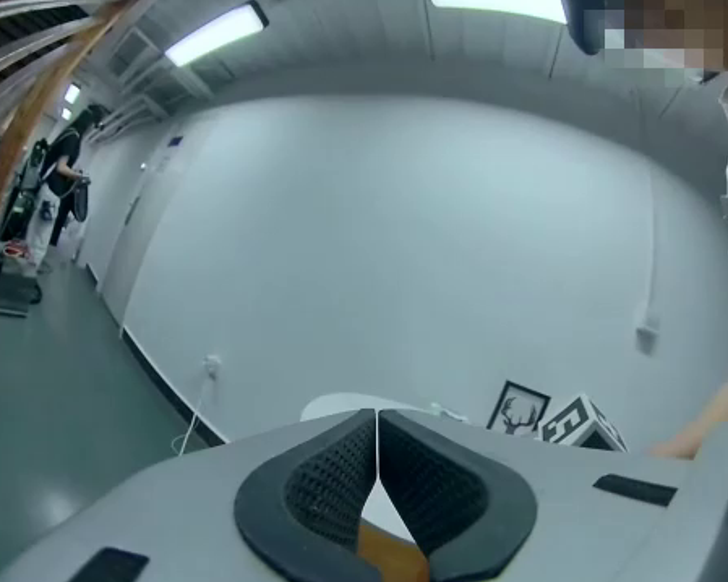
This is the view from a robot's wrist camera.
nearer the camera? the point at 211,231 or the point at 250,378 the point at 250,378
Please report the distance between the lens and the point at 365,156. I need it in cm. 112.6 centimeters
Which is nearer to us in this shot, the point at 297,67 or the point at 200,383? the point at 200,383
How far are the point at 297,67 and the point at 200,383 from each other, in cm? 236.2 centimeters
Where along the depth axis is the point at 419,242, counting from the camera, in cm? 96.1 centimeters
